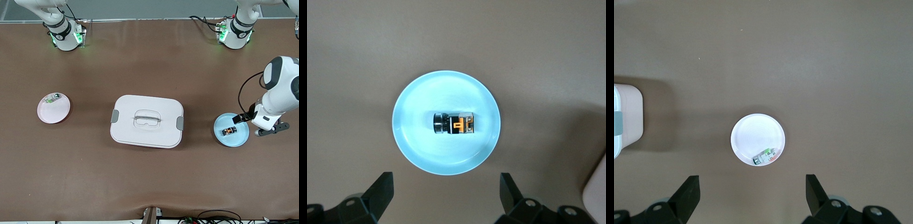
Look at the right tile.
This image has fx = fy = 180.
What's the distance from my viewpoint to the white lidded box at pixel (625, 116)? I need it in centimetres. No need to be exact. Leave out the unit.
51

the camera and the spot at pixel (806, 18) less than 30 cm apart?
No

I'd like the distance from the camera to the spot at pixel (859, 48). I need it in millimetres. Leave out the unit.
584

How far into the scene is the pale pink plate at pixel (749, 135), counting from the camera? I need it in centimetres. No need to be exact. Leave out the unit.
63

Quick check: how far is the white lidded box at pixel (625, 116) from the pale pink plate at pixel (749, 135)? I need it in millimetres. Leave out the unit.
370

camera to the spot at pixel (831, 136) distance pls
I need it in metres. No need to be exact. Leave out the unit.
0.63

